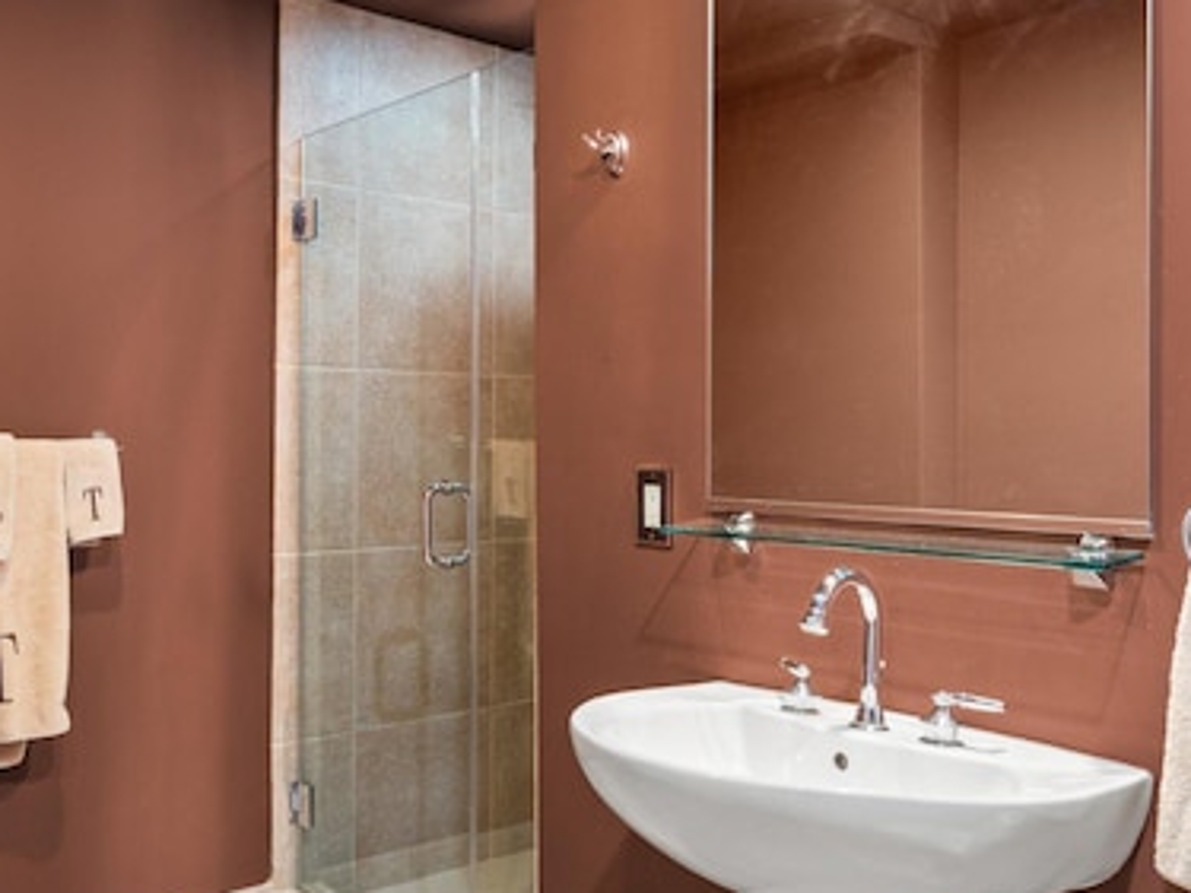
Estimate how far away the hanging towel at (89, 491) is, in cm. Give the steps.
Edges: (90, 437), (98, 543)
True size ≈ 22.3 cm
Size in the image = √((98 − 90)² + (543 − 437)²) = 106 px
Focal length ≈ 1240 px
Depth = focal length × true size / size in the image = 1240 × 22.3 / 106 = 260.9 cm
